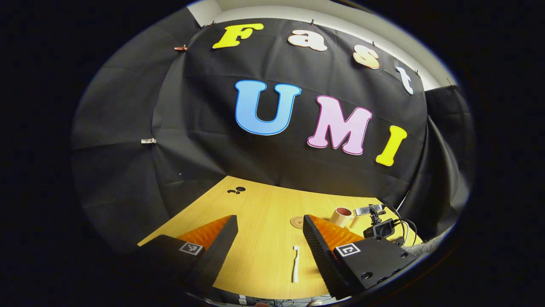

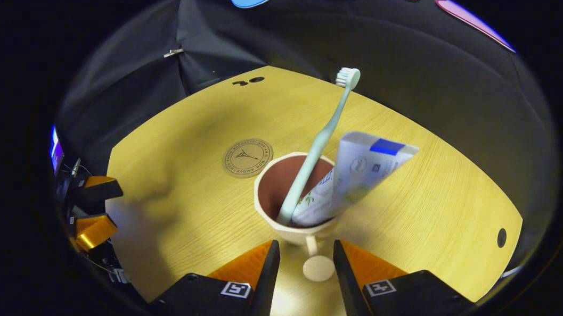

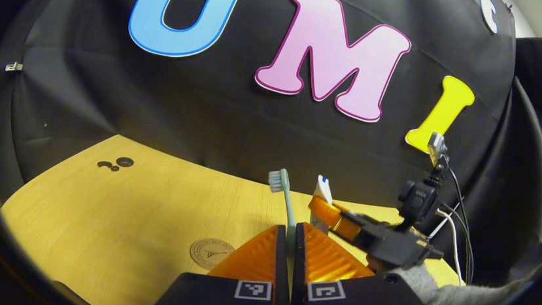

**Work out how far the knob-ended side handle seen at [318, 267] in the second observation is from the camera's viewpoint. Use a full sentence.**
In camera coordinates, the knob-ended side handle seen at [318, 267] in the second observation has a depth of 0.08 meters.

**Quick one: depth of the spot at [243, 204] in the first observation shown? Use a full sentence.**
The range from the camera to the spot at [243, 204] in the first observation shown is 0.58 meters.

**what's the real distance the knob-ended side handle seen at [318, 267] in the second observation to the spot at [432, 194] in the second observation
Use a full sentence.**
The 3D distance between the knob-ended side handle seen at [318, 267] in the second observation and the spot at [432, 194] in the second observation comes to 0.24 meters.

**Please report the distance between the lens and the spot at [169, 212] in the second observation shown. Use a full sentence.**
Looking through the camera, the spot at [169, 212] in the second observation shown is about 0.23 meters away.

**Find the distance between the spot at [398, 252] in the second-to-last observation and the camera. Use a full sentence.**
The camera is separated from the spot at [398, 252] in the second-to-last observation by 0.14 meters.

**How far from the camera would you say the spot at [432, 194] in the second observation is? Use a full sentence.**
Seen from the camera, the spot at [432, 194] in the second observation lies at a depth of 0.19 meters.

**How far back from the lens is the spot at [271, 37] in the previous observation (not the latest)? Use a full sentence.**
The depth of the spot at [271, 37] in the previous observation (not the latest) is 0.43 meters.

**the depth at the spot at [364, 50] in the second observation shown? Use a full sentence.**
The spot at [364, 50] in the second observation shown sits 0.27 meters from the camera.

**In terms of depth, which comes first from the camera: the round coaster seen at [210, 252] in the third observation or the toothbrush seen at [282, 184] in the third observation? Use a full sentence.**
Of the round coaster seen at [210, 252] in the third observation and the toothbrush seen at [282, 184] in the third observation, the shallower in depth is the toothbrush.

